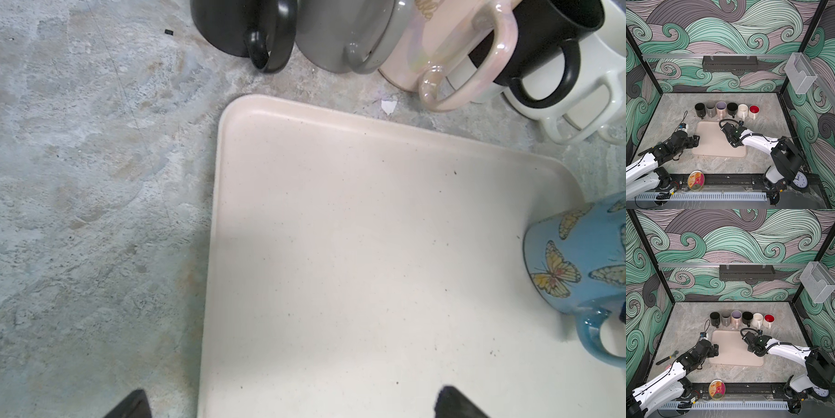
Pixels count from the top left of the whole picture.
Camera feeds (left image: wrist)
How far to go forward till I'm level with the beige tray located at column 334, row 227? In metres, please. 0.151 m.
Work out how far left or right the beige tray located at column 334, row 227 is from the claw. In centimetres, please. Right: 3.2 cm.
